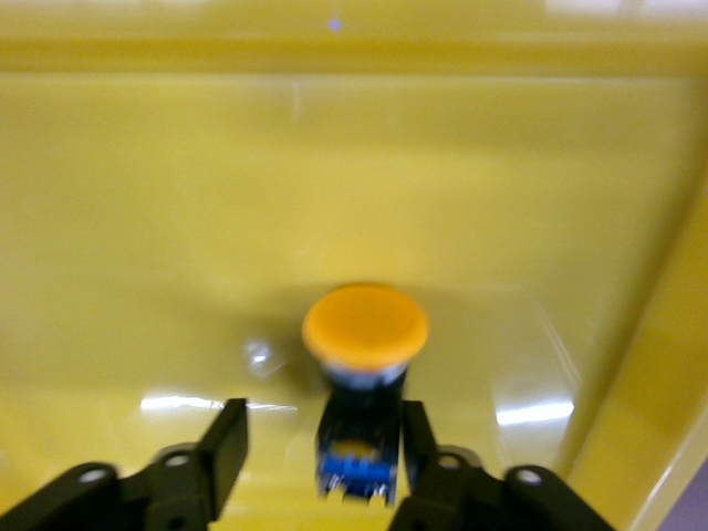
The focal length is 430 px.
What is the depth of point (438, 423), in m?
0.197
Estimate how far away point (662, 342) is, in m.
0.160
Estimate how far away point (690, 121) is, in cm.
12.7
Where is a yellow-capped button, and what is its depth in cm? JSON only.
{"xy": [365, 326], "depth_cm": 13.8}
